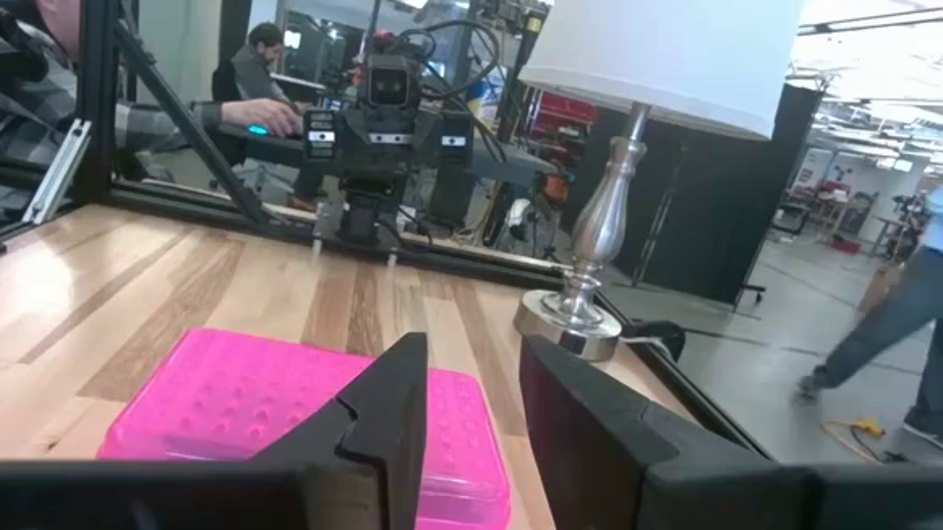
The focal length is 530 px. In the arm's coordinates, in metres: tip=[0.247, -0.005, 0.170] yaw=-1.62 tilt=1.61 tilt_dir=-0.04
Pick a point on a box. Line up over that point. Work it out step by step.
Box: at (235, 388)
Spot straight below the gripper: below the picture
Offset right in the picture ≈ -0.085 m
Offset up in the picture ≈ 0.169 m
Picture right, in the arm's axes = (cos(yaw), sin(yaw)) = (cos(-1.62), sin(-1.62)) = (-0.049, -0.999)
Picture up, in the arm's axes = (-sin(yaw), cos(yaw)) = (0.999, -0.049)
Move = offset right · picture right + offset up · picture up = -0.085 · (-0.049, -0.999) + 0.169 · (0.999, -0.049) = (0.173, 0.077) m
Target = tip + move = (0.247, -0.005) + (0.173, 0.077) = (0.420, 0.072) m
Length of the move = √(0.173² + 0.077²) = 0.189 m
Lined up before the move (within 0.02 m)? 0.189 ≥ 0.02, so no
